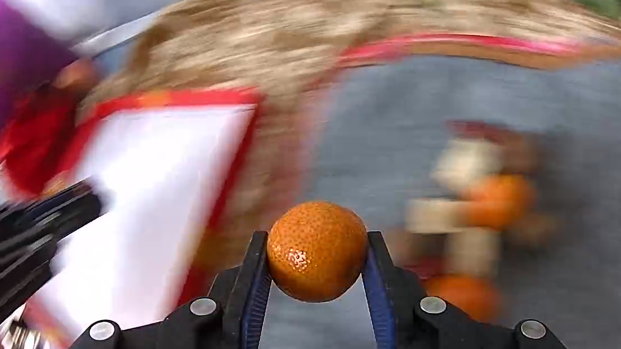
**Question:** Could a parallel gripper set to 0.6in close around the orange near (319,241)? Answer yes or no.
**Answer:** No

**Question:** The orange near (319,241) is how far from the camera? (Unit: inches) Leave out the unit.
**Answer:** 3.8

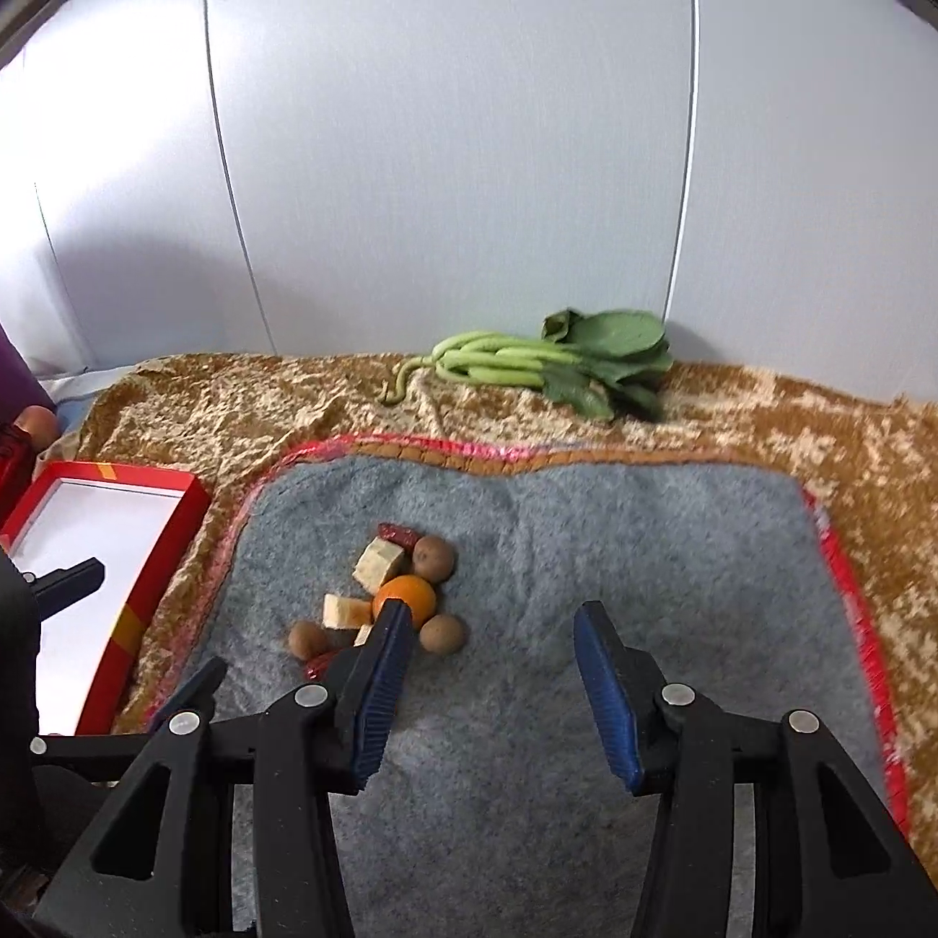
**Question:** Could a parallel gripper set to 2in close around the small round brown fruit near (435,558)? Answer yes or no.
**Answer:** Yes

**Question:** The small round brown fruit near (435,558) is how far from the camera? (Unit: inches) Leave out the unit.
**Answer:** 9.4

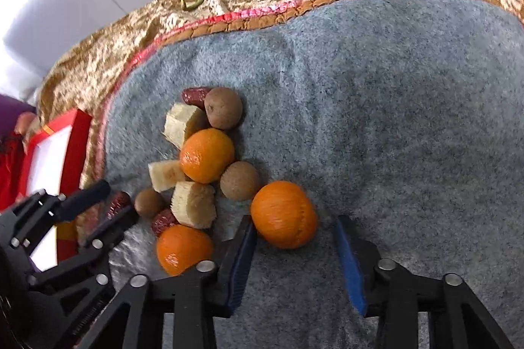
**Question:** The small round brown fruit near (223,103) is how far from the camera? (Unit: inches) Leave out the unit.
**Answer:** 5.0

